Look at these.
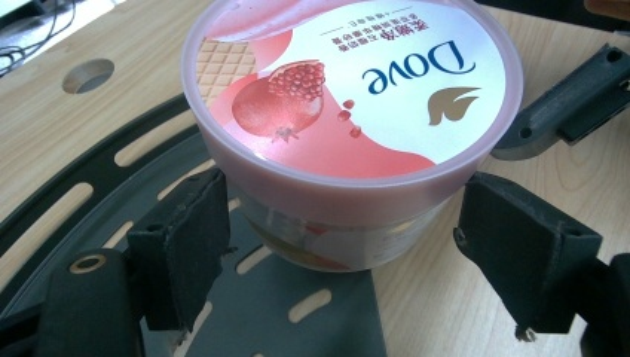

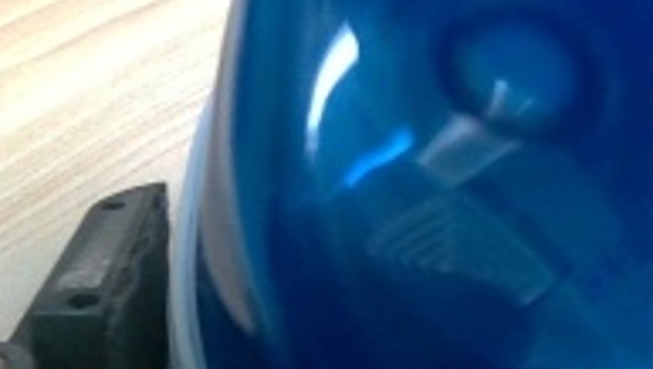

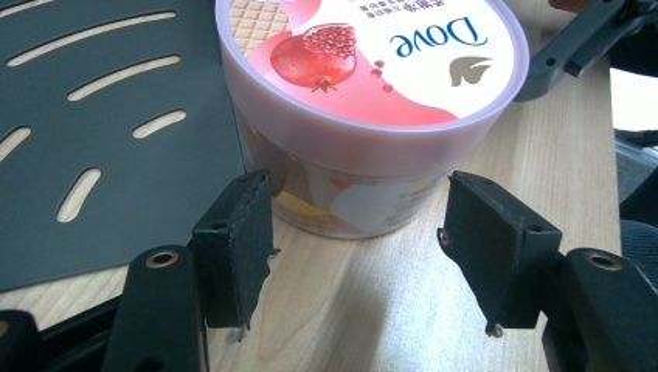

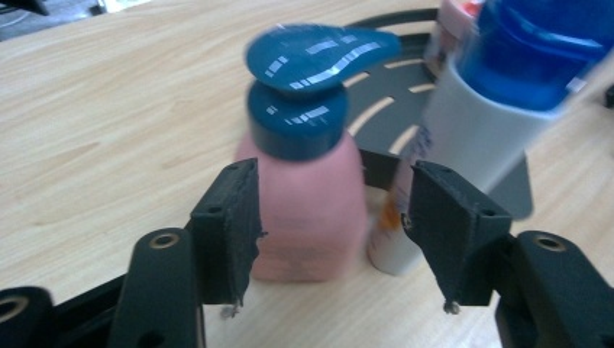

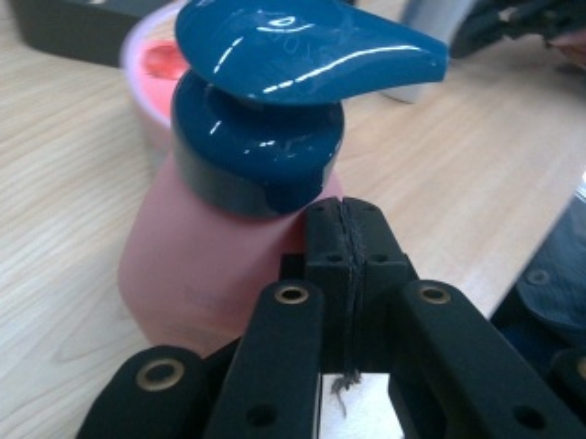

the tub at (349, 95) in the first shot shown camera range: 0.077 m
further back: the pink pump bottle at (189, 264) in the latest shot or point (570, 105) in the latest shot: point (570, 105) in the latest shot
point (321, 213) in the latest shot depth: 0.100 m
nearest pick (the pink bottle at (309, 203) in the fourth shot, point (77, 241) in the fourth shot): the pink bottle at (309, 203) in the fourth shot
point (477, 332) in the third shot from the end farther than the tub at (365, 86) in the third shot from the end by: 0.038 m
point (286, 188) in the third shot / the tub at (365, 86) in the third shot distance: 0.037 m
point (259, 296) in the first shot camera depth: 0.174 m
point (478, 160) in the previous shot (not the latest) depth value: 0.109 m
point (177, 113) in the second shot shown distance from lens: 0.214 m
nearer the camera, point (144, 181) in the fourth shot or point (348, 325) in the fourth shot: point (348, 325) in the fourth shot
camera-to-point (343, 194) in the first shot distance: 0.066 m
